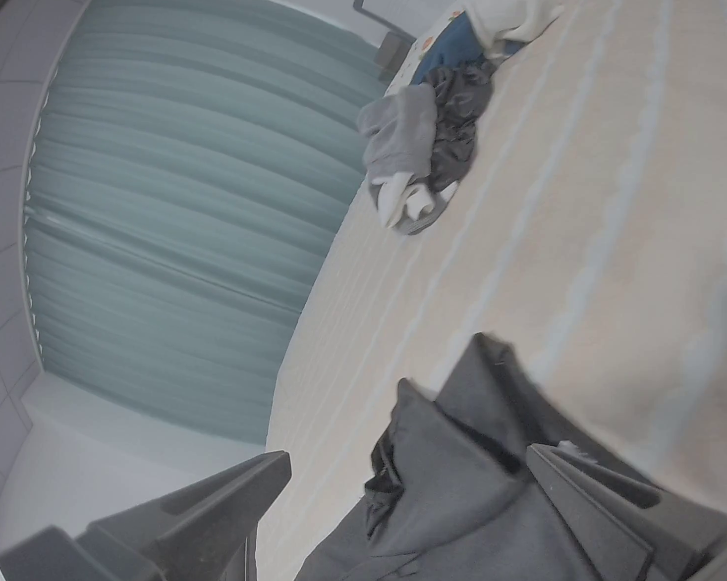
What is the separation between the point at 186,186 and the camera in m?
1.369

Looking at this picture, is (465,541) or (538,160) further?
(538,160)

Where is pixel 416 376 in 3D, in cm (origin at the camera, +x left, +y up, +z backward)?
(-5.0, -8.3, -23.5)

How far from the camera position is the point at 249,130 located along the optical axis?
1334mm

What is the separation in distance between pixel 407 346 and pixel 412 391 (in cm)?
6.2

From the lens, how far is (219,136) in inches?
51.52

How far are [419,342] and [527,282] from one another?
126 mm

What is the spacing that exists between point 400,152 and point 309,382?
23.37 inches

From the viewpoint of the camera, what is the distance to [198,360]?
1.820m

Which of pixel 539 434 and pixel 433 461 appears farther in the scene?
pixel 433 461

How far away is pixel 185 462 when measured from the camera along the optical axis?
1.752 metres

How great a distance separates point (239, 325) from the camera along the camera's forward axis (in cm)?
178.4

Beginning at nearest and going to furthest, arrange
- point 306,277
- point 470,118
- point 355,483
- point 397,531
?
1. point 397,531
2. point 355,483
3. point 470,118
4. point 306,277

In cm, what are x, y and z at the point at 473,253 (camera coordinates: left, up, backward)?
(-10.2, 3.6, -22.9)

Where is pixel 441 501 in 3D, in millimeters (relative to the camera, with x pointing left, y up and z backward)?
(-51, -149, -140)

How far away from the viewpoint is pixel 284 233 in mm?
1598

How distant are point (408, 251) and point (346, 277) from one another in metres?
0.346

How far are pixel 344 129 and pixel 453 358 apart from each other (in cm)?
160.8

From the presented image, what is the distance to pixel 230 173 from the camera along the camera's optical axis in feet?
4.611

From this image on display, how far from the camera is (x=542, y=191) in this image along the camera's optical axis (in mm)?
171

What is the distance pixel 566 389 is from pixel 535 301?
0.062 metres

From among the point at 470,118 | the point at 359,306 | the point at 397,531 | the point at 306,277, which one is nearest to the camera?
the point at 397,531

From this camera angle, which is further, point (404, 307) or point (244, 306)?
point (244, 306)
